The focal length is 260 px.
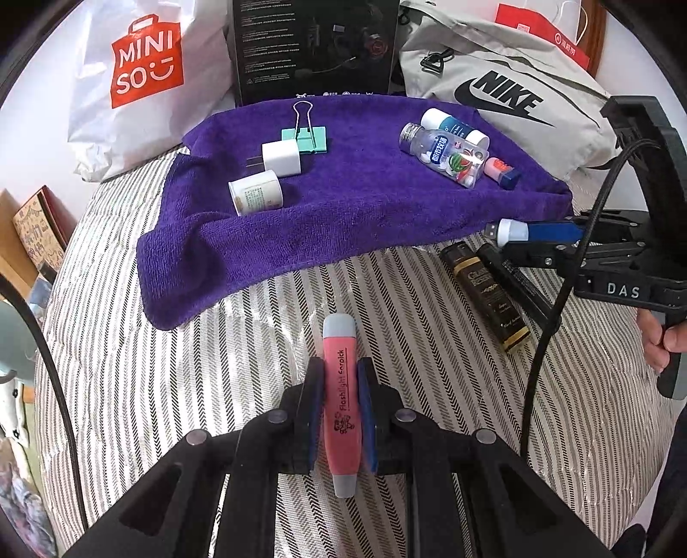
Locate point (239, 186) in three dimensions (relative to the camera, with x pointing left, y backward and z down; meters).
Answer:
(0.062, -0.145, -0.069)

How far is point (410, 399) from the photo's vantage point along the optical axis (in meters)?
0.12

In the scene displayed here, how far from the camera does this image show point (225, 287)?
14.1 centimetres

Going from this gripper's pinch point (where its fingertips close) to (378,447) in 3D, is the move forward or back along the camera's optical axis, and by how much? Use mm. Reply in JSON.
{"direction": "back", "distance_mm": 65}

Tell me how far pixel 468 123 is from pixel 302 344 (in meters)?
0.33

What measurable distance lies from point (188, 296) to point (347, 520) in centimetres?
13.4

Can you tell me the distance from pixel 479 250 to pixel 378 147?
0.470 ft

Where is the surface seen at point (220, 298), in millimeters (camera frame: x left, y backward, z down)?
(69, -142, 0)

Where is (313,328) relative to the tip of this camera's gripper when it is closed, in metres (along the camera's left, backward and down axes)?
(0.013, -0.004, -0.019)

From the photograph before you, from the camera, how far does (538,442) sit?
0.10 meters

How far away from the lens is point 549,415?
0.352ft

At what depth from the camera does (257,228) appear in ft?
0.41

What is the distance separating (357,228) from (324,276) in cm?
3.3

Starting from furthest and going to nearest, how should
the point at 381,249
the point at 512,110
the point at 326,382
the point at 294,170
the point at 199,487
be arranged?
the point at 512,110 > the point at 294,170 > the point at 381,249 > the point at 326,382 > the point at 199,487

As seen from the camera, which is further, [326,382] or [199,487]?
[326,382]

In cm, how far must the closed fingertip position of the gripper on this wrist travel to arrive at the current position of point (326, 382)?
2.3

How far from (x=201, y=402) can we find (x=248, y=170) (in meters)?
0.18

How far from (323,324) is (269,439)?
6.8 cm

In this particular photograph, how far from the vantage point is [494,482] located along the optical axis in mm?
44

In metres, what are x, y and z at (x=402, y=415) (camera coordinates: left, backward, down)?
(-0.019, -0.074, 0.036)

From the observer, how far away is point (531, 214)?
16.6 cm

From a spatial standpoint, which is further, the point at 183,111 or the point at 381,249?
the point at 183,111

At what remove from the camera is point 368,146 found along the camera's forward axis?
8.83 inches

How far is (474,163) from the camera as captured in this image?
180mm

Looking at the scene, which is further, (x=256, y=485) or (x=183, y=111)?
(x=183, y=111)

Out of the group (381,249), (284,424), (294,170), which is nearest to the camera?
(284,424)

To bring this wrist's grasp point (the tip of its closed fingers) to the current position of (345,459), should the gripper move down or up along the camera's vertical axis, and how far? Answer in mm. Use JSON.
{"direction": "down", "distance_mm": 33}
